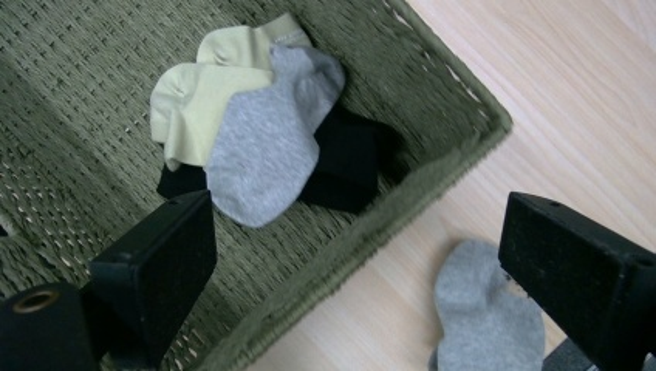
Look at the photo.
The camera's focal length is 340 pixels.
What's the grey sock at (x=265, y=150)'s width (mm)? 69 millimetres
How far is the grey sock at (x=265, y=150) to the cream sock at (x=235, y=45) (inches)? 4 inches
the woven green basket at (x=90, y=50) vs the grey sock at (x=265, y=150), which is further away the woven green basket
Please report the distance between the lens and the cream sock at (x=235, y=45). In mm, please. 250 millimetres
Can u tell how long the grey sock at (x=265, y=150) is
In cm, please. 13 centimetres
